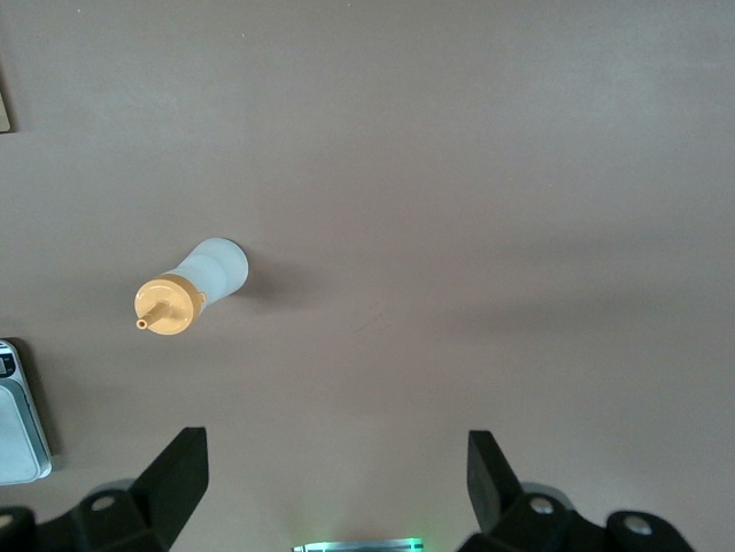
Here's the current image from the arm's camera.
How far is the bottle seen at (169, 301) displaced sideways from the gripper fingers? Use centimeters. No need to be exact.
Looks like 16 centimeters left.

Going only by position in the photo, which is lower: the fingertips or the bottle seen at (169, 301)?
The fingertips are lower in the photo.

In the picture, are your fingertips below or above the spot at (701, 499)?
In the picture, the fingertips are above the spot at (701, 499).

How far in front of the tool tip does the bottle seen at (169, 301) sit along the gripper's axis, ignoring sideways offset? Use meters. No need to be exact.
I'd say 0.23 meters.

